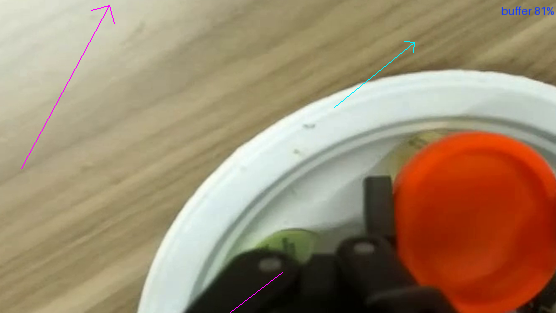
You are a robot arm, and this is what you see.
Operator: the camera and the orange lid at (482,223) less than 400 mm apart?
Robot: Yes
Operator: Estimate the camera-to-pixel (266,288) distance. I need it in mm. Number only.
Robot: 112
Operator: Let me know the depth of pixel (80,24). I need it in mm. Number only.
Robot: 218
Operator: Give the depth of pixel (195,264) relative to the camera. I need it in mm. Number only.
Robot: 219
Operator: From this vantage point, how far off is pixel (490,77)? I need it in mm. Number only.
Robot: 197
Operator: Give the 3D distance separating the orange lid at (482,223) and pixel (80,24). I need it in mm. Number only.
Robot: 147
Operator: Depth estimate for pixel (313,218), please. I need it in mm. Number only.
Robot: 232
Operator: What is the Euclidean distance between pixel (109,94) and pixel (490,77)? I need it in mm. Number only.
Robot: 132
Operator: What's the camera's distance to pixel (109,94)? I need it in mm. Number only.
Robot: 224
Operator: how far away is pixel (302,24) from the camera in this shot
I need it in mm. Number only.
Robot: 214
